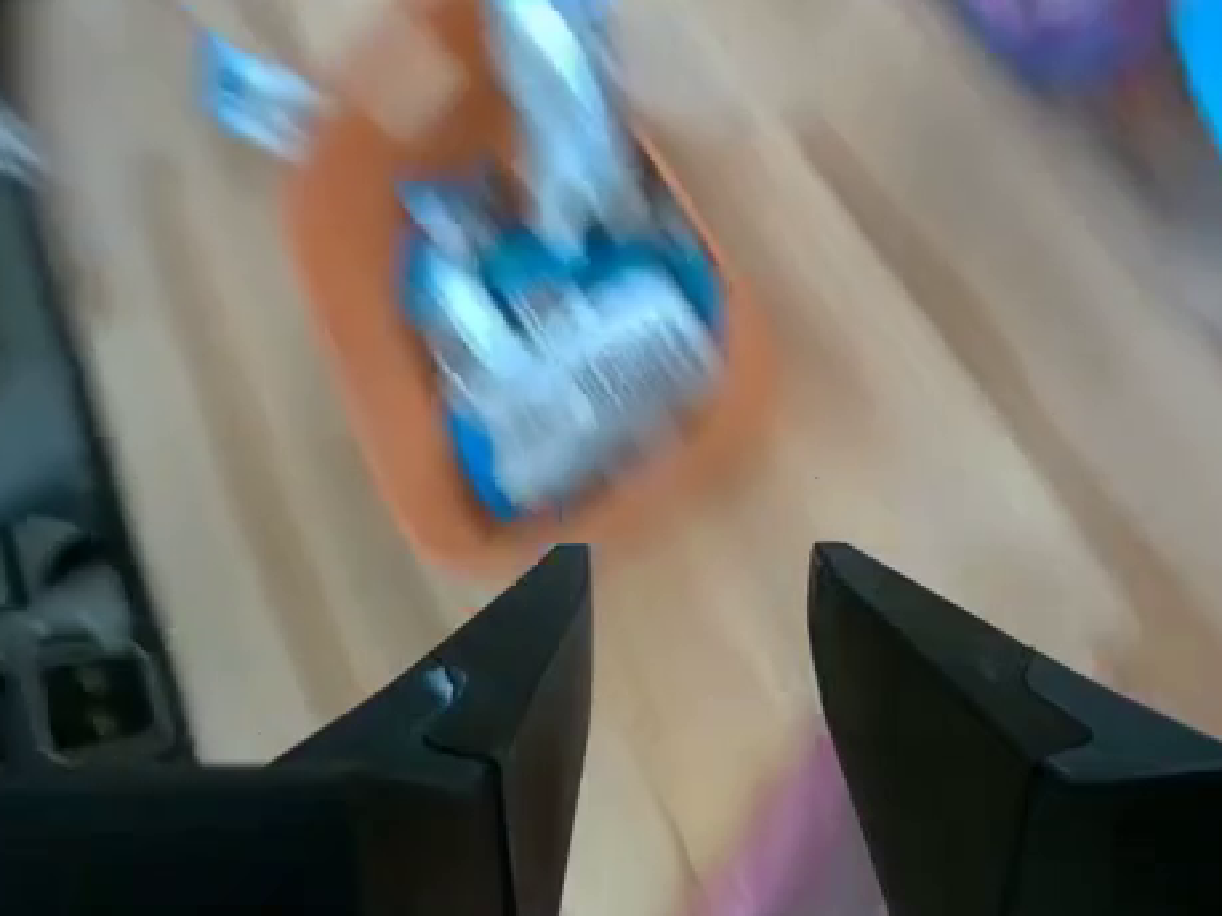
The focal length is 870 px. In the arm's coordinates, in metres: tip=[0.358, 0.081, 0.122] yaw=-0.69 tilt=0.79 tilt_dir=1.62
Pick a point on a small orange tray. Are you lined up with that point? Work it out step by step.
Small orange tray: pixel (344, 211)
Going straight down, the gripper lands at: (966, 601)
Error right in the picture: about -0.164 m
Error up in the picture: about 0.120 m
Picture right, in the arm's axes = (cos(yaw), sin(yaw)) = (cos(-0.69), sin(-0.69)) = (0.771, -0.637)
Picture up, in the arm's axes = (-sin(yaw), cos(yaw)) = (0.637, 0.771)
Move = error right * picture right + error up * picture up = -0.164 * (0.771, -0.637) + 0.120 * (0.637, 0.771) = (-0.050, 0.197) m
Goal = tip + move = (0.358, 0.081) + (-0.050, 0.197) = (0.308, 0.278) m
Length of the move = sqrt((-0.050)^2 + 0.197^2) = 0.203 m
Lined up (within 0.02 m)? 0.203 >= 0.02, so no
